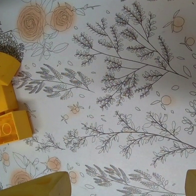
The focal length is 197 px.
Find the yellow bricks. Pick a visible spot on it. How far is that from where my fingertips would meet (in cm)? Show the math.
Where the fingertips would meet: pixel (127, 179), depth ≈ 9.3 cm
Yellow bricks: pixel (7, 129), depth ≈ 21.5 cm
Forward = object depth - fingertip depth = 21.5 - 9.3 = 12.2 cm
Right of the fingertips ≈ -13.1 cm
Down from the fingertips ≈ -0.8 cm
Distance = sqrt(forward^2 + right^2 + down^2) = sqrt(12.2^2 + (-13.1)^2 + (-0.8)^2) = 17.9 cm
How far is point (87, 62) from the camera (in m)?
0.201
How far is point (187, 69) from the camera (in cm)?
17.2
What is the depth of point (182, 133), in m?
0.176
